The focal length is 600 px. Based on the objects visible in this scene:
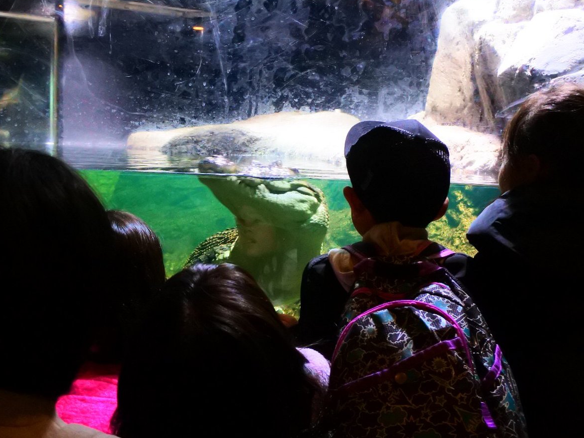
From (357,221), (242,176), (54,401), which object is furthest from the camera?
(242,176)

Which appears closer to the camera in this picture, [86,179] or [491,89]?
[86,179]

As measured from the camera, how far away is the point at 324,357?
1.48m

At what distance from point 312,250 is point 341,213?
89.7 inches

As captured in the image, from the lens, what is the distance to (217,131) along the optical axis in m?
2.58

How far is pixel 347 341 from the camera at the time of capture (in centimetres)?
124

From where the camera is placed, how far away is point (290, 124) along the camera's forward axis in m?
2.69

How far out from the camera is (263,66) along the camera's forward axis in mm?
2556

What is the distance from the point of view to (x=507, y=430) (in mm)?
1219

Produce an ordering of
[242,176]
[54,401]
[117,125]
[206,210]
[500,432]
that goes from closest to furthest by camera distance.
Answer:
[54,401] < [500,432] < [117,125] < [242,176] < [206,210]

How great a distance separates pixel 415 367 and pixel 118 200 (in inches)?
282

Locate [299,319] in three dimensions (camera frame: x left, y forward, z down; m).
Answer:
(-0.02, 1.65, 0.28)

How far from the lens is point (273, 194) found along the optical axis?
117 inches

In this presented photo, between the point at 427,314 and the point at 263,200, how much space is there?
1.77 meters

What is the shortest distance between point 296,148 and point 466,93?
101cm

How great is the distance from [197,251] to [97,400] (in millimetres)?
2076

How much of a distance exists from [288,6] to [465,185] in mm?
1664

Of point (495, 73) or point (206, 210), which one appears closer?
point (495, 73)

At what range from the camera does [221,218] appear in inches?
264

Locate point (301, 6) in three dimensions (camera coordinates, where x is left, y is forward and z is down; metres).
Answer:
(-0.04, 2.58, -0.91)

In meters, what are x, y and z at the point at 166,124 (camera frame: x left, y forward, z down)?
(0.52, 2.45, -0.39)

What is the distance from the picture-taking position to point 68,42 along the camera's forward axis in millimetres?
2178

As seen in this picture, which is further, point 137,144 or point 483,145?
point 483,145
